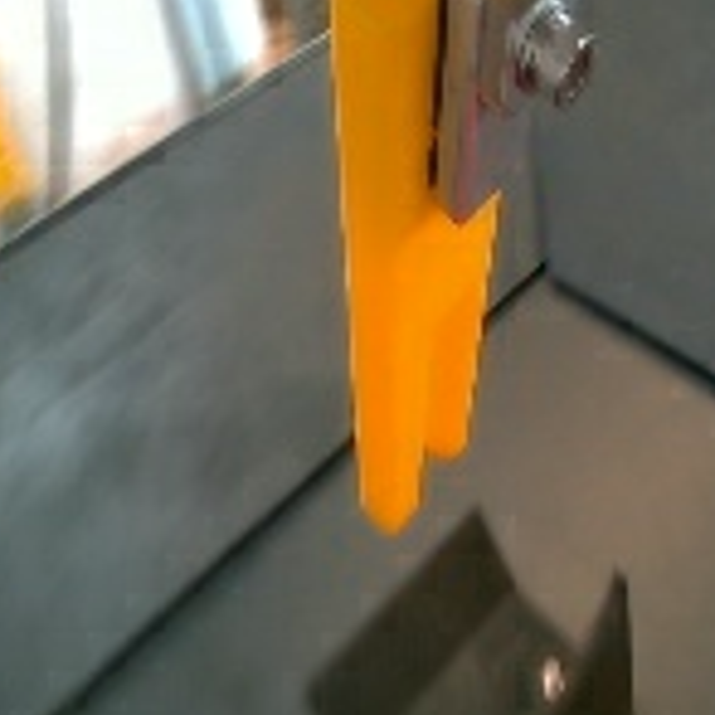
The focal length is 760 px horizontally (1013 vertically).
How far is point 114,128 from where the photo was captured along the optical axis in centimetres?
62.0

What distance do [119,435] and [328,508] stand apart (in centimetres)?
13.8

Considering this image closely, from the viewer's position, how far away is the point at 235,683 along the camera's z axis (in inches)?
17.47

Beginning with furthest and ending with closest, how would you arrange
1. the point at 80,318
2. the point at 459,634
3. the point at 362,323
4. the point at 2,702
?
the point at 80,318 → the point at 2,702 → the point at 459,634 → the point at 362,323

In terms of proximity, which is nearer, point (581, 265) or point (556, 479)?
point (556, 479)

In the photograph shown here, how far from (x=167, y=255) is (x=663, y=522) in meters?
0.34

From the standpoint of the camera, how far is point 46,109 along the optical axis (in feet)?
1.95

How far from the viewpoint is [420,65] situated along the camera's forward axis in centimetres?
12.5

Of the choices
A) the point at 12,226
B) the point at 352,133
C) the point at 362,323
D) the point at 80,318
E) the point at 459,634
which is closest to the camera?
the point at 352,133

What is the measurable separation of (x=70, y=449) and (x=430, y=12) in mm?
417

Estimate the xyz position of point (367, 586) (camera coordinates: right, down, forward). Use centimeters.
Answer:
(0.6, 10.1, 46.1)

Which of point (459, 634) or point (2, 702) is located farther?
point (2, 702)

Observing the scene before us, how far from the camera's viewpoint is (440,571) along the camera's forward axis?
41.2 centimetres

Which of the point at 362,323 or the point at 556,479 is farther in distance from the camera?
the point at 556,479

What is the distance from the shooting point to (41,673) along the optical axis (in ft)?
1.49

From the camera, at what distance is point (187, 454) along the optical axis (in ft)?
1.64

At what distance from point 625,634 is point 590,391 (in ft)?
0.61

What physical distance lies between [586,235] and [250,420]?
26.7 cm

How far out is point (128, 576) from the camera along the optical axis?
1.560ft

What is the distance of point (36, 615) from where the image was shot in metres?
0.46

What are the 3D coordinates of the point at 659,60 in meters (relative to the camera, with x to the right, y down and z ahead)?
(0.221, -0.163, 0.539)

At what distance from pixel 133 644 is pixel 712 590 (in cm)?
33.1

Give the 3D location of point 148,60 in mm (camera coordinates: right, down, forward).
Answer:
(-170, -182, 615)
